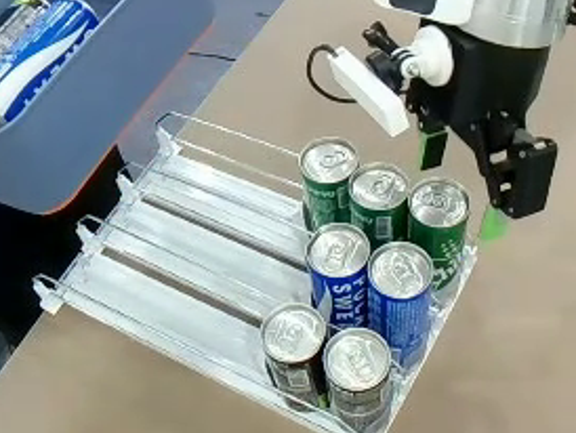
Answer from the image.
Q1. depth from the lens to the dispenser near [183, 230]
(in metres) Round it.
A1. ~0.80 metres

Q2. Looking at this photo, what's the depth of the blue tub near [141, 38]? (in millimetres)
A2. ~642 millimetres

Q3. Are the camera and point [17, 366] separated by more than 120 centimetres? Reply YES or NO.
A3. NO

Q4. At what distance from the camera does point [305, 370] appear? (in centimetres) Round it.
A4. ~59 centimetres

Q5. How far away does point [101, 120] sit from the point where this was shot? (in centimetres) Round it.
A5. ~63 centimetres

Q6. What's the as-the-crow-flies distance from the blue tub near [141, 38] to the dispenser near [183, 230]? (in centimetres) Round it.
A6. ~23 centimetres

